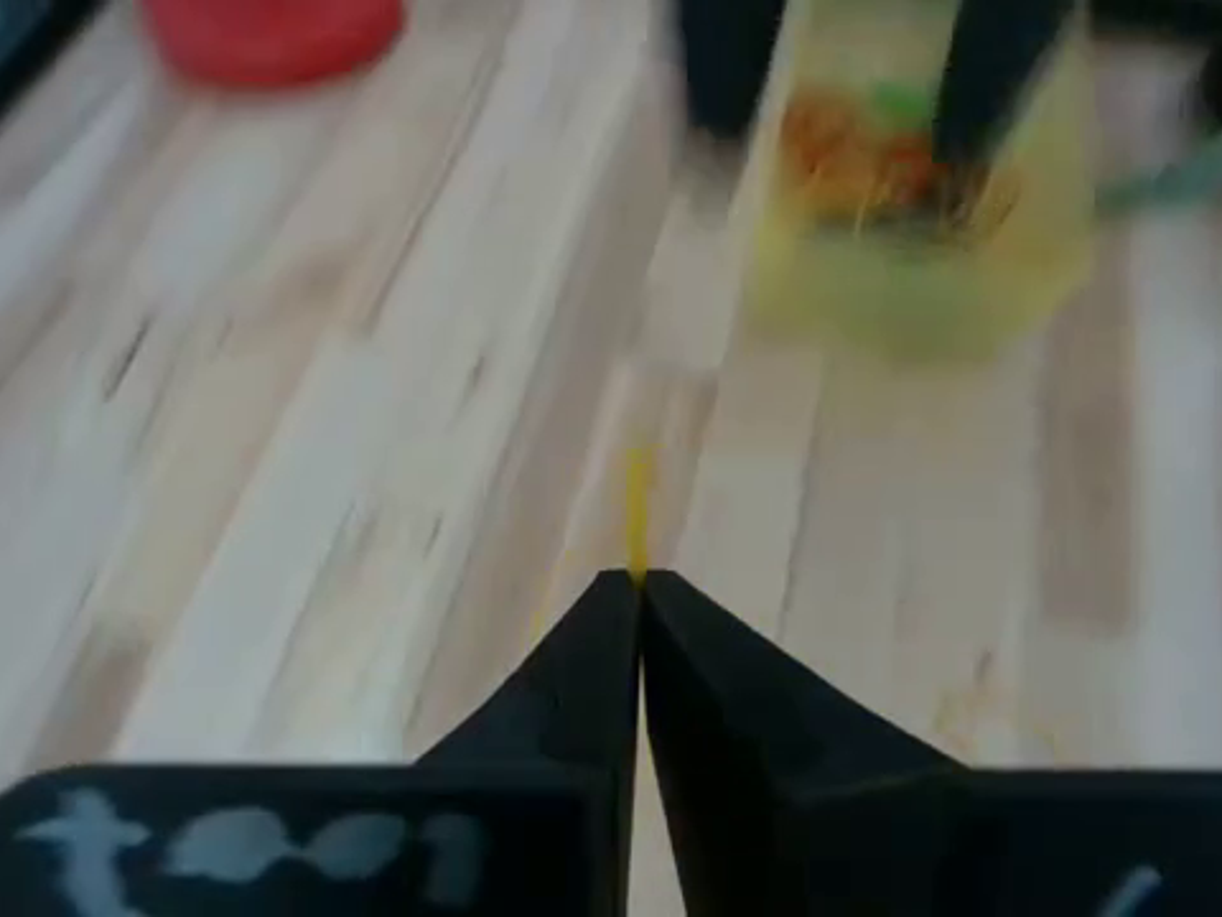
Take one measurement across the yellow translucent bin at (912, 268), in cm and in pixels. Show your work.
Physical size ≈ 15.2 cm
Opposite edges: (749, 180), (1090, 180)
Size in the image = 1090 - 749 = 341 px
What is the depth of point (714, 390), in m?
0.36
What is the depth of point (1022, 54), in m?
0.09
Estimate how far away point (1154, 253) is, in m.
0.40
